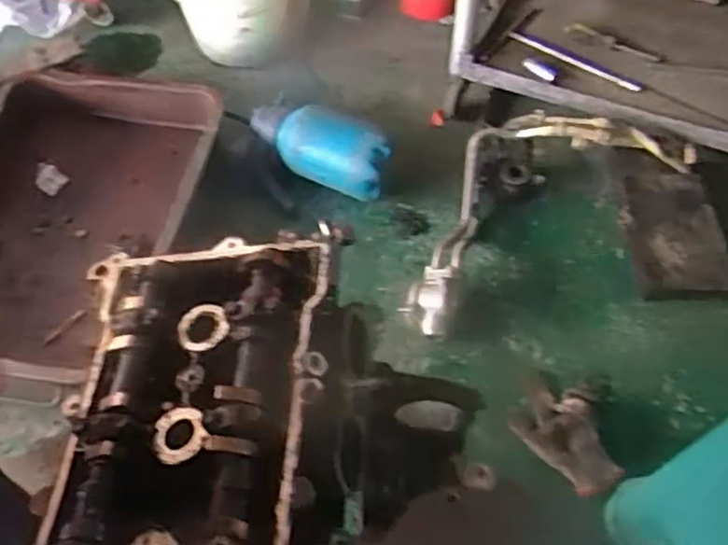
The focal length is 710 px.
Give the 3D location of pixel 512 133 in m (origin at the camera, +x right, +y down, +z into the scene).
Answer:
(0.263, -0.245, 1.245)

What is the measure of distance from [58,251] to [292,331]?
87.8 centimetres

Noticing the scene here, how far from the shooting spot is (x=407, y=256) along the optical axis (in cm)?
120.0

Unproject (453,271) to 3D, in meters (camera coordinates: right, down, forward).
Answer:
(0.139, -0.002, 1.099)

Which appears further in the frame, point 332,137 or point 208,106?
point 208,106

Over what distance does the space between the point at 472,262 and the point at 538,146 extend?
0.991ft

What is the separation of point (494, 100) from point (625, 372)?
586 millimetres

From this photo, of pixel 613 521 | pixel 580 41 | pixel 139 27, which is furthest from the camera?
pixel 139 27

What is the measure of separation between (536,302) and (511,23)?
58.1 cm

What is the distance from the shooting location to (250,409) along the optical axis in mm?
468

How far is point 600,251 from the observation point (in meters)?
1.197

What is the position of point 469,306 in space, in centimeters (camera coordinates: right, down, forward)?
(17.3, 5.6, 116.0)

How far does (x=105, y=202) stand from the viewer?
129.4 cm

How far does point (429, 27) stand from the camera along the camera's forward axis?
1501 millimetres

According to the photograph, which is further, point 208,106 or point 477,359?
point 208,106

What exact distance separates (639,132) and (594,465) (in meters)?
0.573

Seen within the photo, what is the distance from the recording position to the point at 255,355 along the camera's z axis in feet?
1.655

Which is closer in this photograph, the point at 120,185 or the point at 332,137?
the point at 332,137

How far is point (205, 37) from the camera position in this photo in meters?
1.414

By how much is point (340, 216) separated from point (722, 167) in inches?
27.58

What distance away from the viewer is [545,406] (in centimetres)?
103.0

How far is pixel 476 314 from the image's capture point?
115.5 cm

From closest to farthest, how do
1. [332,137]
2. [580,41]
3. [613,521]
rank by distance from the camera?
[613,521] < [332,137] < [580,41]
